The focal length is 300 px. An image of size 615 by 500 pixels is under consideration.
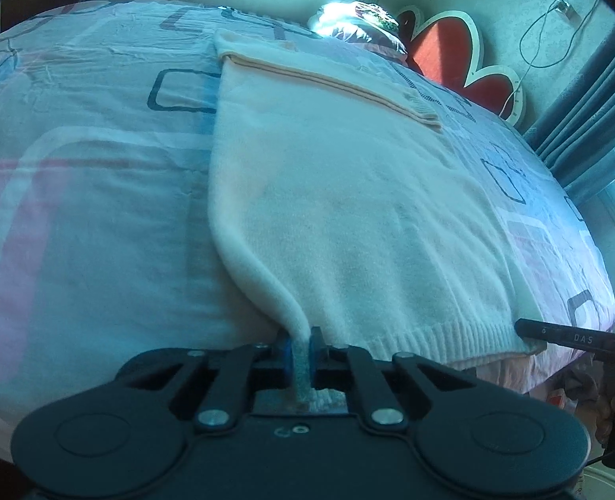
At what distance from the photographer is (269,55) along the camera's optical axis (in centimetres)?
36.6

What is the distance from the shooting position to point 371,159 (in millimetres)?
293

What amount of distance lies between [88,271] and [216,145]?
0.442ft

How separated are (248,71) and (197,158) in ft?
0.63

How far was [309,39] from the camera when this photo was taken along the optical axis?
0.55 metres

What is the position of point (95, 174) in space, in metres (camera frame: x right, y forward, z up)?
(-0.150, 0.165, 0.056)

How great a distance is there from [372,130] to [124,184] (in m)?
0.29

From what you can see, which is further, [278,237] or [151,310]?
[278,237]

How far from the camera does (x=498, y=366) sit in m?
0.21

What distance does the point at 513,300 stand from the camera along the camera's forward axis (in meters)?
0.26

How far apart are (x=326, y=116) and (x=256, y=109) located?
3.46 inches

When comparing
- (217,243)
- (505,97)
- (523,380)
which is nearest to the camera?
(217,243)

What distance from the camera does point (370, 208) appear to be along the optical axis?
243 millimetres

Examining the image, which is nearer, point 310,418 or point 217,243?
point 310,418

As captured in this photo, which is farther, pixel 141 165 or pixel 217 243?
pixel 141 165

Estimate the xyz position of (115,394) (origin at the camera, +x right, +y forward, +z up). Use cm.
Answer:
(-5.0, 5.8, -3.7)

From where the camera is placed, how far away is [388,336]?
0.17 metres

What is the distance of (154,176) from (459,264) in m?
0.27

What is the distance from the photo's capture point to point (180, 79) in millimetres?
273

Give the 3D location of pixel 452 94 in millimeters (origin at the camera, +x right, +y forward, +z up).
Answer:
(467, 770, 505)

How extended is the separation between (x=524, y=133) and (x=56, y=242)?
4.860 feet

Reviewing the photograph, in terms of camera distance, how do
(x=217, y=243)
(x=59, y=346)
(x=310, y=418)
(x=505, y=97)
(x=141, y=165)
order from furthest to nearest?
(x=505, y=97)
(x=141, y=165)
(x=217, y=243)
(x=59, y=346)
(x=310, y=418)

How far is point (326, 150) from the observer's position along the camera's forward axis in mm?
269
